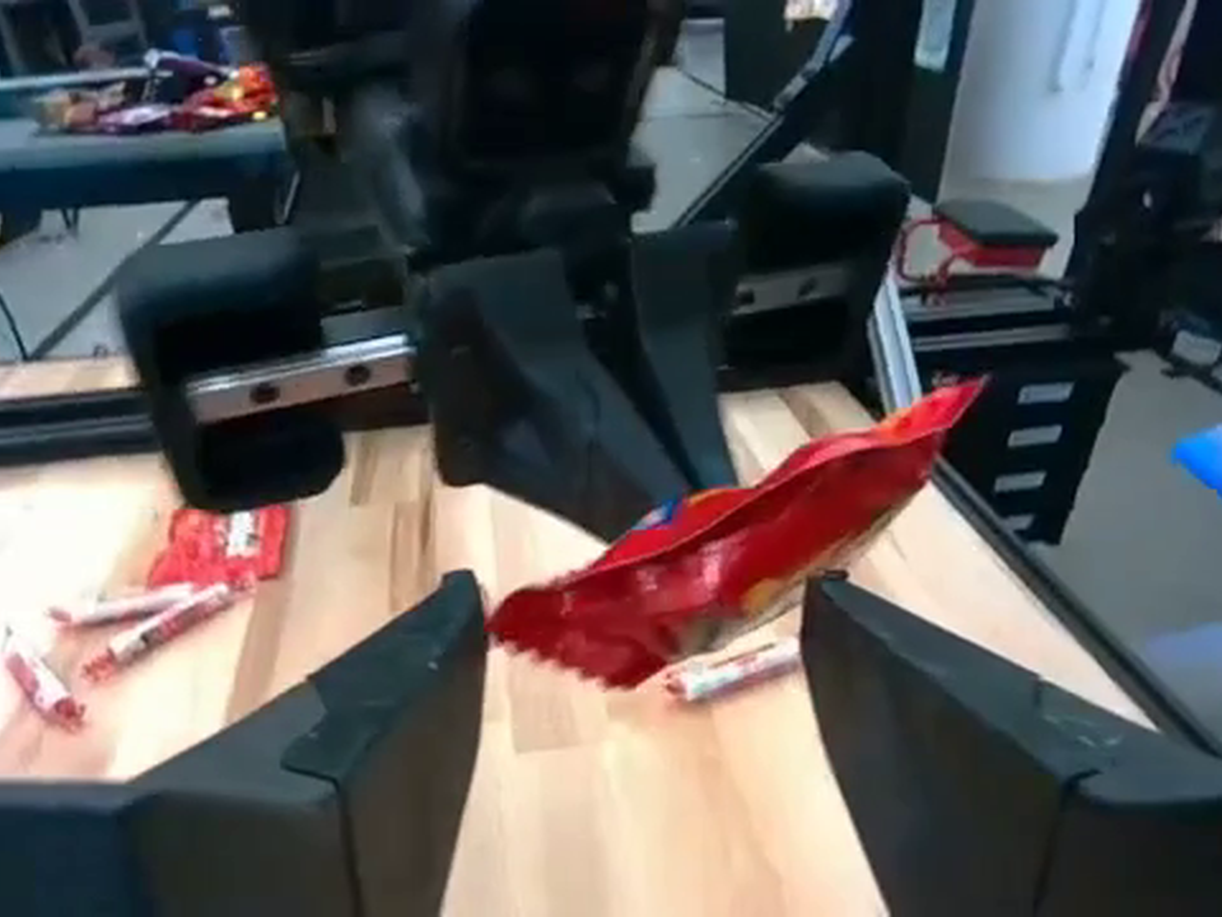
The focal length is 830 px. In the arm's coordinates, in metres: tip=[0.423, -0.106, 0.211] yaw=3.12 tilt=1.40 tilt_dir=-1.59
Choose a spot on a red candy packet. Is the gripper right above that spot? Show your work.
Red candy packet: at (698, 576)
Going straight down, the gripper lands at: (647, 679)
Gap right in the picture ≈ 0.007 m
Gap up in the picture ≈ 0.007 m
Picture right, in the arm's axes = (cos(yaw), sin(yaw)) = (cos(3.12), sin(3.12)) = (-1.000, 0.022)
Picture up, in the arm's axes = (-sin(yaw), cos(yaw)) = (-0.022, -1.000)
Move = gap right × picture right + gap up × picture up = 0.007 × (-1.000, 0.022) + 0.007 × (-0.022, -1.000) = (-0.007, -0.007) m
Target = tip + move = (0.423, -0.106) + (-0.007, -0.007) = (0.416, -0.113) m
Length of the move = √((-0.007)² + (-0.007)²) = 0.010 m
Lined up (within 0.02 m)? 0.010 < 0.02, so yes
